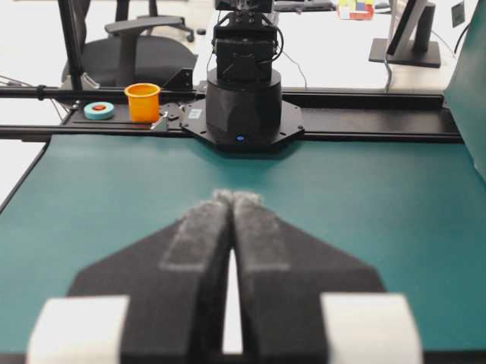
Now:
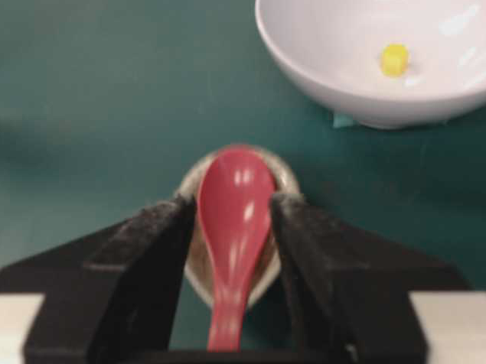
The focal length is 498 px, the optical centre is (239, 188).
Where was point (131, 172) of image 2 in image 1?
out of view
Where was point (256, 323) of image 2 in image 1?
out of view
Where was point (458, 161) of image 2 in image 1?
out of view
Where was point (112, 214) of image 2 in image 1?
out of view
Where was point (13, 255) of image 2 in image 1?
out of view
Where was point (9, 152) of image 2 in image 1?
out of view
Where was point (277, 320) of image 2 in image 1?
out of view
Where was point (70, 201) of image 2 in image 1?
out of view
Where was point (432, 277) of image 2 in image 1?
on the gripper
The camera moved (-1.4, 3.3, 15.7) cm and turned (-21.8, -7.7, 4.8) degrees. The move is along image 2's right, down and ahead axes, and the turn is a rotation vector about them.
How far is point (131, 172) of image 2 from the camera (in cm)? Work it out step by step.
Match in image 1: out of view, so can't triangulate
Depth: about 30.7 cm
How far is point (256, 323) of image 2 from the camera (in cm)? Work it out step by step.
Match in image 1: out of view, so can't triangulate
Depth: about 24.2 cm
